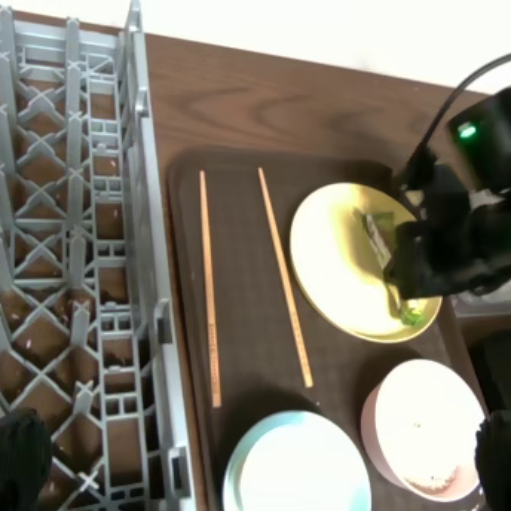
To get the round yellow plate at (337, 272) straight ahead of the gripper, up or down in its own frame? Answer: You'd move down.
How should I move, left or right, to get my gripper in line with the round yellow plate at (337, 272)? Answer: For the round yellow plate at (337, 272), it's right.
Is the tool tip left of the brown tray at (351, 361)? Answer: Yes.
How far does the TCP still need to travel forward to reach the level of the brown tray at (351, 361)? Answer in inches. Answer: 12.4 inches or so.
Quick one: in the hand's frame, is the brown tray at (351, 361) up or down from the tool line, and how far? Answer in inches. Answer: Move the gripper 8.6 inches down.
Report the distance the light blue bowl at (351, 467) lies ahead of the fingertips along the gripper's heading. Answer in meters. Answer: The light blue bowl at (351, 467): 0.207 meters.
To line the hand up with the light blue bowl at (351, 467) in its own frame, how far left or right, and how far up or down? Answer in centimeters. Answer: It's 7.6 centimeters right and 24.3 centimeters down.
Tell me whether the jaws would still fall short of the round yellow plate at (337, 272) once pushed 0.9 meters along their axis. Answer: No.
